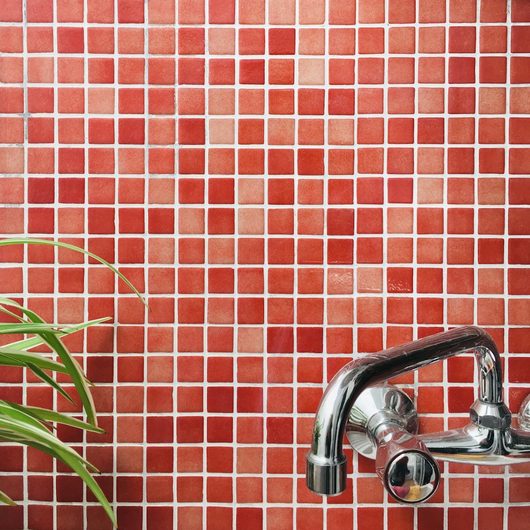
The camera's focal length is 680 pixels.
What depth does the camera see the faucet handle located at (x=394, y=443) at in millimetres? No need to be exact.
Roughly 511 mm from the viewpoint.

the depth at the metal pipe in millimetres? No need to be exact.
492 mm or so.

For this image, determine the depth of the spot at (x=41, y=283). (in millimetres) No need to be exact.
It's 609 mm away.

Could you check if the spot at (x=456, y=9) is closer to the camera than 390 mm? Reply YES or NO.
NO

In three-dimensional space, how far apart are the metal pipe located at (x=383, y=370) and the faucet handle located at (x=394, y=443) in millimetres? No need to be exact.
62 mm

